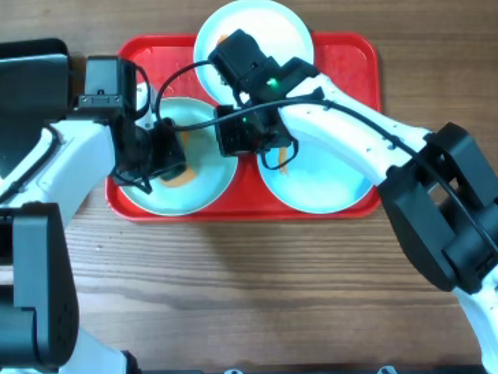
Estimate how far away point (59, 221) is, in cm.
46.5
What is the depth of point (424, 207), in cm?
51.5
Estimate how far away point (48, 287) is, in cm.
44.7
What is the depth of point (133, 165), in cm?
77.0
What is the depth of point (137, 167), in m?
0.783
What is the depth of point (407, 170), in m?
0.520
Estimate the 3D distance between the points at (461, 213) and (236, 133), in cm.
37.5
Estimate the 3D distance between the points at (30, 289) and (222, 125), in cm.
41.8
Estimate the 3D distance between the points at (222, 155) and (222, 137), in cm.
2.7
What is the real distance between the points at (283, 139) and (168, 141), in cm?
15.5
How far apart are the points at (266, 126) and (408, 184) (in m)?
0.222
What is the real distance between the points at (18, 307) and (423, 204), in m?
0.319
